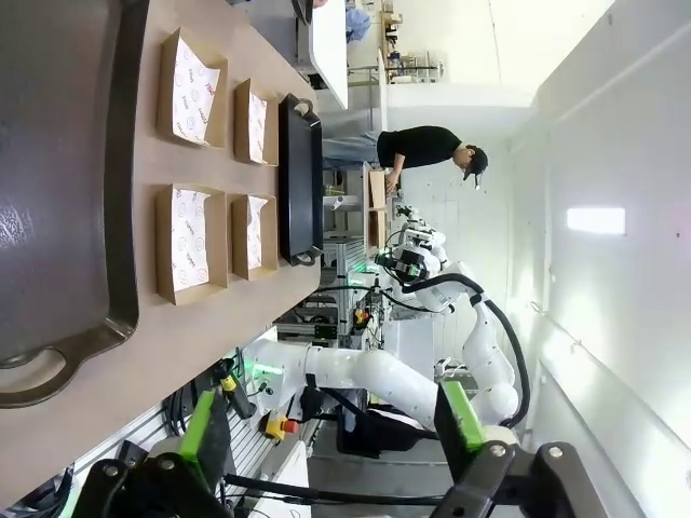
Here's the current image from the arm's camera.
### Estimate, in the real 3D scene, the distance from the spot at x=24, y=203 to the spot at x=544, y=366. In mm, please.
Around 4276 mm, point to point.

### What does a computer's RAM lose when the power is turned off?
The data stored in it.

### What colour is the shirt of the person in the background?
The person's shirt is black.

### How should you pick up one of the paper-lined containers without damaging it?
Grip its sides gently, without crushing them.

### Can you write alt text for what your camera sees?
A robot workspace seen sideways, with trays and paper-lined containers on a table and a person working in the background.

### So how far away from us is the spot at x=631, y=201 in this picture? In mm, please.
About 2150 mm from the camera.

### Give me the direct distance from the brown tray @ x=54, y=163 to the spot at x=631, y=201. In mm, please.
Straight line: 2929 mm.

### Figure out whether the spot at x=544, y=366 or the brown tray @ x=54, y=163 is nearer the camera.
That's the brown tray @ x=54, y=163.

